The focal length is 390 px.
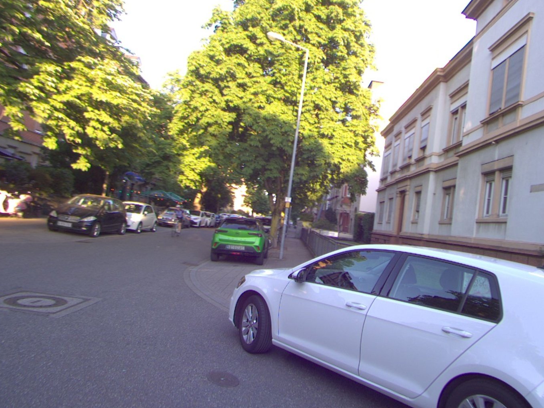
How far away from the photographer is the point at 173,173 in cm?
3596

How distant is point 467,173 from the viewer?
14669 millimetres

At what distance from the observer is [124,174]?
92.8ft

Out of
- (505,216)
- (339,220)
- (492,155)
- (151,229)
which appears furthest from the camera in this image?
(339,220)

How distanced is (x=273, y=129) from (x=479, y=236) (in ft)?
29.2

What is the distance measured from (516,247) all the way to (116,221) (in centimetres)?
1537

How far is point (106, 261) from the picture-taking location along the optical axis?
10.3 meters

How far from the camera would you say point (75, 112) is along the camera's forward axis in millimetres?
15877

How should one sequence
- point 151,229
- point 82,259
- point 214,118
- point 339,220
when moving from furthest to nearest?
1. point 339,220
2. point 151,229
3. point 214,118
4. point 82,259

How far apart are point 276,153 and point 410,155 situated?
1032 centimetres

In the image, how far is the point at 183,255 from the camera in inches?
569

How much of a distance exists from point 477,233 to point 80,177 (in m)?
24.0

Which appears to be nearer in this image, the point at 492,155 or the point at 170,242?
the point at 492,155

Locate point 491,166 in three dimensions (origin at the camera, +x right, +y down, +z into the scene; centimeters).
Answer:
(751, -124, 1298)

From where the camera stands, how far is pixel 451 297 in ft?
12.7

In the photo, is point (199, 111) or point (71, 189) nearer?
point (199, 111)

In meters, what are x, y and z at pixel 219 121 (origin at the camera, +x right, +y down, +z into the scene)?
(-2.21, -3.37, 17.24)

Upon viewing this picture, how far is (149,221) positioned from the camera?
71.2 feet

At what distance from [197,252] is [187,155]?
22.6 metres

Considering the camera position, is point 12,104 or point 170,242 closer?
point 12,104

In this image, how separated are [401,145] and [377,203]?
771 cm

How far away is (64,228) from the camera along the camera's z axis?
1561 centimetres

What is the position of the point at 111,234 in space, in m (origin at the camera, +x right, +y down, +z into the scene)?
(-7.21, 1.34, 18.60)
